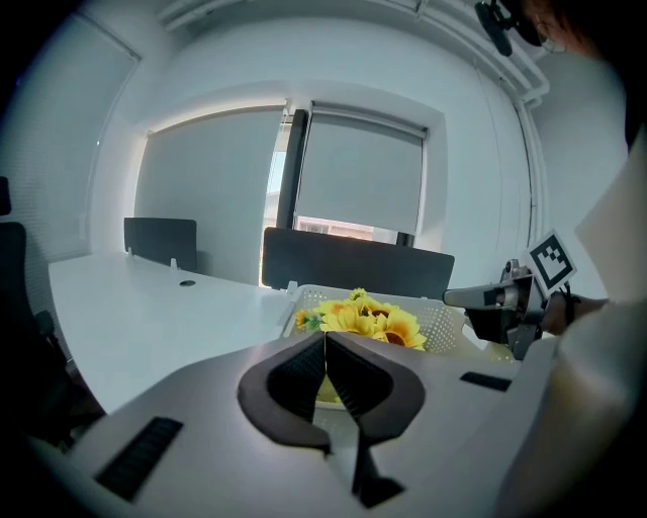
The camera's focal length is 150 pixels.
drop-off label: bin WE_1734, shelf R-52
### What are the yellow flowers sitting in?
They are in a light-coloured plastic basket with holes in its sides.

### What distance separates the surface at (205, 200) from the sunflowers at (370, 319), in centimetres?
97.7cm.

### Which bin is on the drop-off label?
Bin WE_1734

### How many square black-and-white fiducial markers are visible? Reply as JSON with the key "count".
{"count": 1}

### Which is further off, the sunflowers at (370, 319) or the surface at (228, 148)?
The surface at (228, 148).

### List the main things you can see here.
I can see a white table, a basket, sunflowers, black gripper jaws, dark desk dividers, window blinds, a dark chair and a square black-and-white marker.

